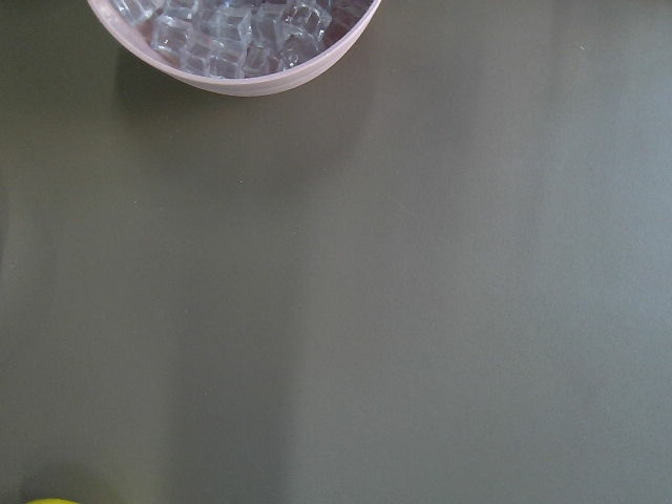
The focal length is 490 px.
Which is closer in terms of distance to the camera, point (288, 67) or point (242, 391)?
point (288, 67)

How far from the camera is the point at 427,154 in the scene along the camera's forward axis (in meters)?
0.374

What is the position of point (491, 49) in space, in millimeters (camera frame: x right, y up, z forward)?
(120, 156, 378)

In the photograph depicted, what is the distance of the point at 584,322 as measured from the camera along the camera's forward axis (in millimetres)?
367

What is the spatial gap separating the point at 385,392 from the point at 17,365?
280 millimetres

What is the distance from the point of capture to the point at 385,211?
0.372m

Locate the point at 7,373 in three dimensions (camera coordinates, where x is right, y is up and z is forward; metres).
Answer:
(-0.250, -0.093, 0.367)

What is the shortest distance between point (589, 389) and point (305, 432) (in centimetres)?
21.6

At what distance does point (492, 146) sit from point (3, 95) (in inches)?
15.12

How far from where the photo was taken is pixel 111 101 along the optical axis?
0.378 meters

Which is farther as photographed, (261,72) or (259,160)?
(259,160)

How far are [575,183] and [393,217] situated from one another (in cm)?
14.3

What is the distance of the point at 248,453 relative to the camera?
363 mm

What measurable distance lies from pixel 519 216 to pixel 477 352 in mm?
108

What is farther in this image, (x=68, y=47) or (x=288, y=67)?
(x=68, y=47)

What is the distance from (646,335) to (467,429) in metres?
0.153

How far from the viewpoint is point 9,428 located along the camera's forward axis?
36.5 centimetres

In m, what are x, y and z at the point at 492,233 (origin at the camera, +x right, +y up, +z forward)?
(0.119, 0.013, 0.371)

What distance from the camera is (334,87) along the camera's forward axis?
0.377 meters

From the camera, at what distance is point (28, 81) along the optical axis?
380mm

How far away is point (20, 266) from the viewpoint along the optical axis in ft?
1.220
